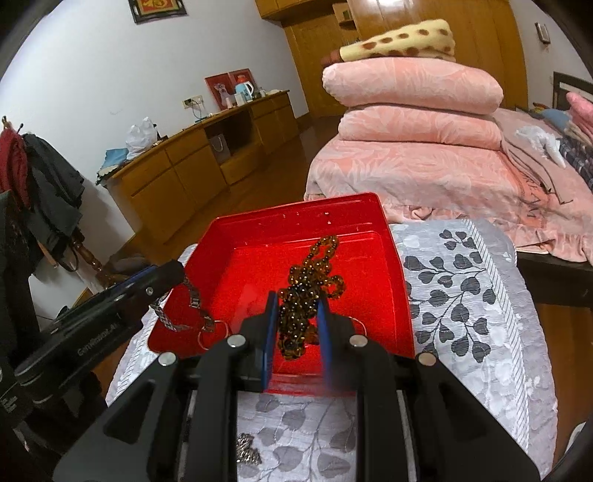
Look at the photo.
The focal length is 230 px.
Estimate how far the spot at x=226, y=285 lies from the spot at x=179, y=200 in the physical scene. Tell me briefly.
Roughly 1.39 metres.

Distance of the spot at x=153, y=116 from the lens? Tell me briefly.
1.45 metres or so.

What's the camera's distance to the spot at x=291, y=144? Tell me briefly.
That's 2.43 metres.

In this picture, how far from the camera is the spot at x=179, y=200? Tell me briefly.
Somewhere near 1.44 metres.

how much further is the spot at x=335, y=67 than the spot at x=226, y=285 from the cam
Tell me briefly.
Just about 0.30 metres.

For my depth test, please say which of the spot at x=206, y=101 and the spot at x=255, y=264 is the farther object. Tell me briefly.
The spot at x=206, y=101 is further.

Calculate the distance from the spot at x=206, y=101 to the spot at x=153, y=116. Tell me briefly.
Approximately 0.65 metres.

